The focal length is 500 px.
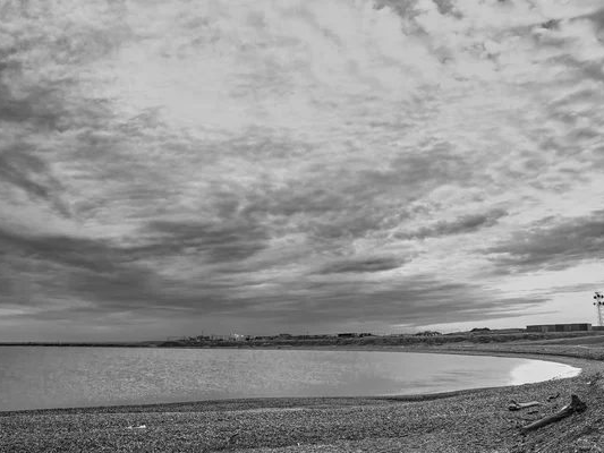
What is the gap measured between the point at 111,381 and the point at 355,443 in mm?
61926

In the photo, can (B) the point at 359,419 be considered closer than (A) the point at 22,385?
Yes

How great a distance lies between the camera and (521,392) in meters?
34.5

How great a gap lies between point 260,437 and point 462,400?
16.5 metres

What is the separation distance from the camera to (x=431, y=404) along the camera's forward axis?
32494mm

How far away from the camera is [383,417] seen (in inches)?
1088

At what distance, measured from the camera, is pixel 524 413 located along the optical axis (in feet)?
77.4

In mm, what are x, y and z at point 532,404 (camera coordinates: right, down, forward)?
(11653, 9047, 25171)

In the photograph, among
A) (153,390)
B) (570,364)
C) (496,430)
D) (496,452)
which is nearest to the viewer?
(496,452)

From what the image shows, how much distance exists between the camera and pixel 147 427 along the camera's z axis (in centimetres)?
2736

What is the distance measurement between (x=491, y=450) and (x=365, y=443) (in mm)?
5309

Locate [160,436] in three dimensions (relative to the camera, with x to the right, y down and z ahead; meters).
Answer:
(-6.93, 10.29, 24.46)

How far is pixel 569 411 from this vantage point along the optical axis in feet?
67.1

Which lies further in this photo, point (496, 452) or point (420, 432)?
point (420, 432)

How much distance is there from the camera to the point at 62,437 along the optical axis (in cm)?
2456

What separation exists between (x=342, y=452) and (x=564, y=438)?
772 cm

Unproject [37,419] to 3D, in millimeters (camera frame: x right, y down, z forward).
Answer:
(-16410, 12016, 31129)

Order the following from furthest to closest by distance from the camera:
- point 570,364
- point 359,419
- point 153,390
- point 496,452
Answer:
point 570,364
point 153,390
point 359,419
point 496,452

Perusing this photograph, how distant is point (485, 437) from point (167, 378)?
63993mm

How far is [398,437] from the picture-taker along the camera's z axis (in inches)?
867

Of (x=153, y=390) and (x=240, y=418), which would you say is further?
(x=153, y=390)

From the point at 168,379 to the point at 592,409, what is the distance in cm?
6366

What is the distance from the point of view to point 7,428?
28303 millimetres
